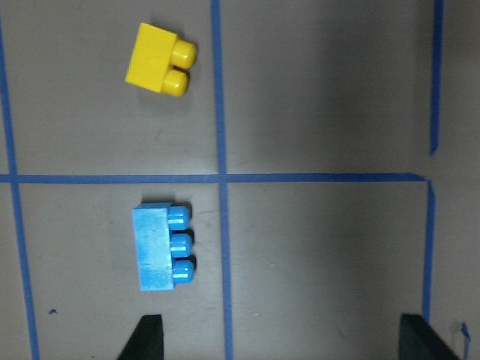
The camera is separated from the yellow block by 39.5 centimetres.
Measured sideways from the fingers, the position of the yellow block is 11.0 centimetres left.
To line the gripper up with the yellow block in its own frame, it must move 16.1 centimetres up.
